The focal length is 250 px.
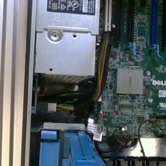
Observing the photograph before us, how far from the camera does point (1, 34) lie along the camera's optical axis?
41.3 cm

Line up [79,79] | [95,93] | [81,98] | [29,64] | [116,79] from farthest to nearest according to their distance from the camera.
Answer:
[116,79] → [81,98] → [95,93] → [79,79] → [29,64]

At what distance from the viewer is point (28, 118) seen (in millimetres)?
244

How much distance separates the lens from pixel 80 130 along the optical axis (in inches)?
10.42

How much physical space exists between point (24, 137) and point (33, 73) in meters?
0.064

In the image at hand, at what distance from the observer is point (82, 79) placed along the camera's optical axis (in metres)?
0.292

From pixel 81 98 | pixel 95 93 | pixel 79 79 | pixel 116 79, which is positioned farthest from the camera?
pixel 116 79

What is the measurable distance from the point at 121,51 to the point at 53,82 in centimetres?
13.1

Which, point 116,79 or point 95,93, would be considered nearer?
point 95,93

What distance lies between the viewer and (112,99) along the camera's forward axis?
0.412 m

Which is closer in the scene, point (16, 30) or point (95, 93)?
point (95, 93)

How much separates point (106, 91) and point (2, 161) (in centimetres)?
20.5

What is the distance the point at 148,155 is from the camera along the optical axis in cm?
43.2

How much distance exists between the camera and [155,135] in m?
0.420

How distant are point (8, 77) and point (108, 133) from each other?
0.187m

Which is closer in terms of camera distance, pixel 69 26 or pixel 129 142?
pixel 69 26

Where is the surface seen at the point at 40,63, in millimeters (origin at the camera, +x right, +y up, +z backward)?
(-43, 20, -254)

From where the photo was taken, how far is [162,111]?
0.425 m

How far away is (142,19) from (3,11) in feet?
0.759

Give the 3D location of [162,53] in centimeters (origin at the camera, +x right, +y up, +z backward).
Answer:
(13.2, 4.9, -43.1)

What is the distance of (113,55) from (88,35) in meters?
0.158

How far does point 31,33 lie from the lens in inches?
9.87

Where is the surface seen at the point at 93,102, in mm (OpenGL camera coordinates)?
(13, -26, -337)
